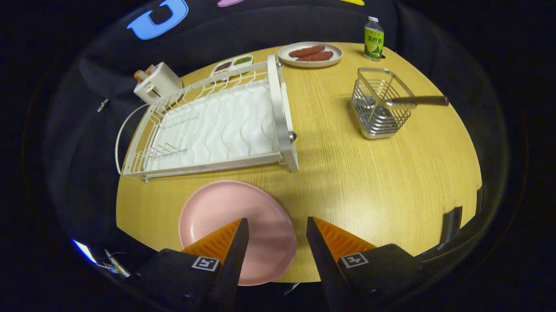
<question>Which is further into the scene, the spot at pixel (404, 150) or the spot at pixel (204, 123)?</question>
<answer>Probably the spot at pixel (204, 123).</answer>
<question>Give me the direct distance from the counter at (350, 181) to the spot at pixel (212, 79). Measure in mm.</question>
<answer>Best guess: 370 millimetres.</answer>
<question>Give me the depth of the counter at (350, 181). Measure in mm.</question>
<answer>Maybe 218 millimetres.</answer>
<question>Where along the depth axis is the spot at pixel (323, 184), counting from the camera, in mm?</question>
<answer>The spot at pixel (323, 184) sits about 227 millimetres away.</answer>
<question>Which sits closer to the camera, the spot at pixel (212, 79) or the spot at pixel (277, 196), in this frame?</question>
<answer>The spot at pixel (277, 196), I think.</answer>
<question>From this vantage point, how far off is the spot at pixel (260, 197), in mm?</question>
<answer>227 millimetres or so.</answer>
